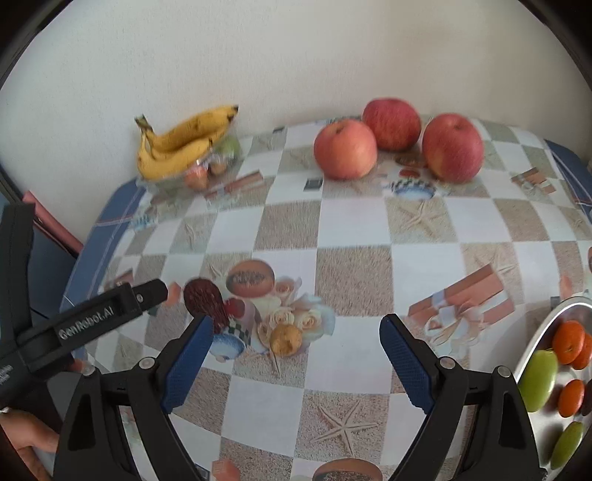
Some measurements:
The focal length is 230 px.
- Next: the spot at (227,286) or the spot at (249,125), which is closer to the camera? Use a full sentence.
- Between the spot at (227,286) and the spot at (249,125), the one closer to the camera is the spot at (227,286).
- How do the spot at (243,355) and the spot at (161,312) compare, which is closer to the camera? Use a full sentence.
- Out of the spot at (243,355) and the spot at (161,312), closest to the camera is the spot at (243,355).
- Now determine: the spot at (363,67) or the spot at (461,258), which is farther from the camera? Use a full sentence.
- Between the spot at (363,67) and the spot at (461,258), the greater distance from the camera belongs to the spot at (363,67).
